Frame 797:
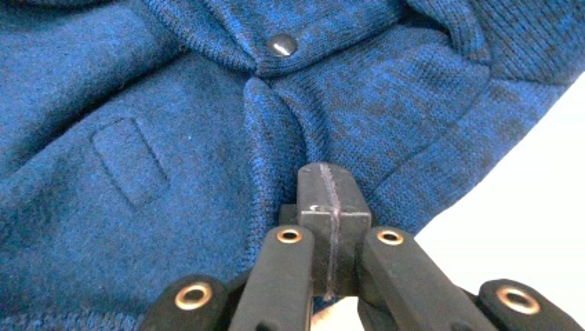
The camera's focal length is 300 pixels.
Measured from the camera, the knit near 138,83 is 14.6 centimeters away.
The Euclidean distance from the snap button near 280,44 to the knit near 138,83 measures 7.3 centimeters.
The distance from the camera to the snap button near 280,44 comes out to 12.6 centimeters.
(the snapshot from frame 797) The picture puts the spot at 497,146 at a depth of 11.1 centimeters.
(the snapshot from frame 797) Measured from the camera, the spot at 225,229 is 10.9 centimeters away.
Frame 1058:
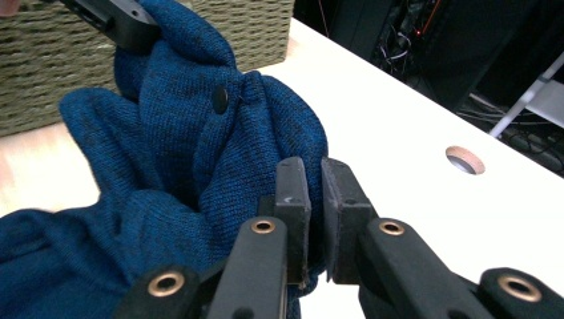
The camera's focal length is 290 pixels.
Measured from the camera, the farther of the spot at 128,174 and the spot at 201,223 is the spot at 128,174.
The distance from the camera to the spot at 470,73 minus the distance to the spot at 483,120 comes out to -45.7 centimeters.
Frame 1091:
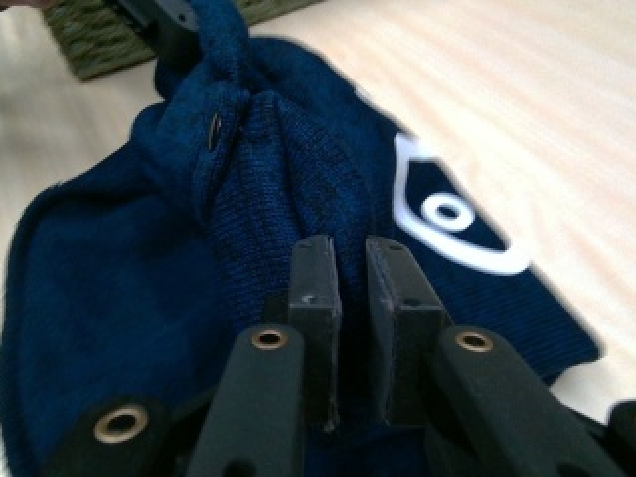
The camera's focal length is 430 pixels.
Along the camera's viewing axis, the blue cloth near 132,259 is 19.2 centimeters out.
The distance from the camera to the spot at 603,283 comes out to 18.9 centimeters.
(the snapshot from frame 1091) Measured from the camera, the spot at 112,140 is 26.0 centimeters away.
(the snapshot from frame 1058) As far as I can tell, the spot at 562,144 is 170.6 centimeters from the camera.
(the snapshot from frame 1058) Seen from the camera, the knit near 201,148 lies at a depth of 11.0 centimeters.
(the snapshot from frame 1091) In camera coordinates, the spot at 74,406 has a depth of 15.1 centimeters.
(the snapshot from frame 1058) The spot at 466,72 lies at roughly 136.3 centimeters from the camera.
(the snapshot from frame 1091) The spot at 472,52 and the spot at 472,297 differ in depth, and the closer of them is the spot at 472,297.
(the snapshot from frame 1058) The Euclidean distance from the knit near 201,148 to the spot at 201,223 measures 2.8 centimeters.
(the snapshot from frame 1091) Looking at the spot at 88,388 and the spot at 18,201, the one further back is the spot at 18,201.
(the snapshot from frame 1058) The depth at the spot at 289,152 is 10.7 centimeters.
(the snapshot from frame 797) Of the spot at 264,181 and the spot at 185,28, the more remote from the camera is the spot at 185,28.
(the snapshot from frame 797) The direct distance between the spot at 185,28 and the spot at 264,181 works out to 8.2 centimeters.
